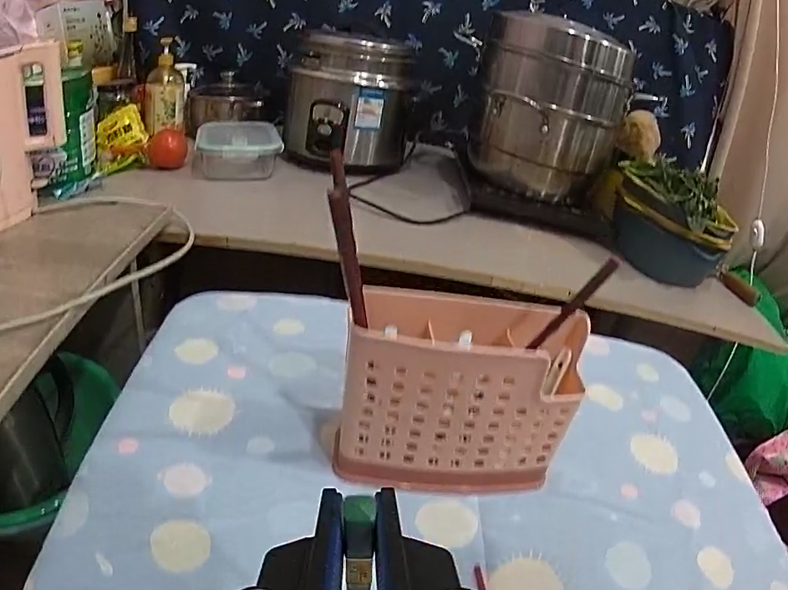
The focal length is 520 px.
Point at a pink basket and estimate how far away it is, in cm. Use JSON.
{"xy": [438, 412], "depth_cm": 36.3}
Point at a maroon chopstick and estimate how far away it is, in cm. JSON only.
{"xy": [587, 292], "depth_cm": 31.8}
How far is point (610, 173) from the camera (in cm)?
86.9
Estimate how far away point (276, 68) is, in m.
1.049
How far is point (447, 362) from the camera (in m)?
0.335
